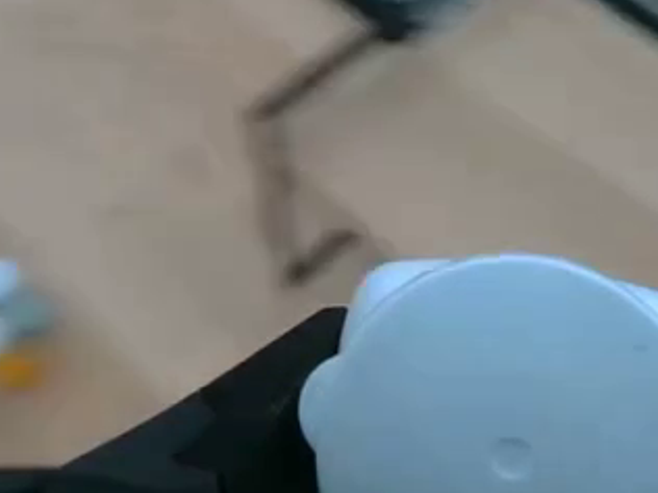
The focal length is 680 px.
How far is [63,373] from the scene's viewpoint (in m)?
0.43

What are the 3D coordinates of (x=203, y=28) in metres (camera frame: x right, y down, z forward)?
(-0.097, -0.173, 0.545)

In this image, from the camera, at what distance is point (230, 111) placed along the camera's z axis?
50.9 cm

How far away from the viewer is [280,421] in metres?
0.07

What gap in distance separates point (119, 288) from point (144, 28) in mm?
218

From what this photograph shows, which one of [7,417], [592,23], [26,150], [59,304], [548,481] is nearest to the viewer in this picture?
[548,481]

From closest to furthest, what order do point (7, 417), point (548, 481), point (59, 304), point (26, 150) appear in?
point (548, 481) → point (7, 417) → point (59, 304) → point (26, 150)

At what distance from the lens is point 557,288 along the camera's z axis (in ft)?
0.22

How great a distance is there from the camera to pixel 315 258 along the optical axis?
0.46m

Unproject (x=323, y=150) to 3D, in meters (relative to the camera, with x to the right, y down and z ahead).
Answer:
(-0.001, -0.045, 0.318)

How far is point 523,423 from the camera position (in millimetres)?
67

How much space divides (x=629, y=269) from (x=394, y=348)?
250 mm

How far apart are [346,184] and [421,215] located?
37 mm

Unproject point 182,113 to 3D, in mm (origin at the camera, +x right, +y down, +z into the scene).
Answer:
(-104, -98, 510)

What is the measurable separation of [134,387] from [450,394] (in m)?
0.38

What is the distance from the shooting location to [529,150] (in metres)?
0.32

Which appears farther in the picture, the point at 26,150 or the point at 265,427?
the point at 26,150

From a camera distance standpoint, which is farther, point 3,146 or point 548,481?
point 3,146

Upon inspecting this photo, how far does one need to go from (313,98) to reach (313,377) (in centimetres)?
26.8

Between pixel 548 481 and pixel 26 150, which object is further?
pixel 26 150

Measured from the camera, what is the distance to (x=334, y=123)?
1.065ft

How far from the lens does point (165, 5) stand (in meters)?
0.56
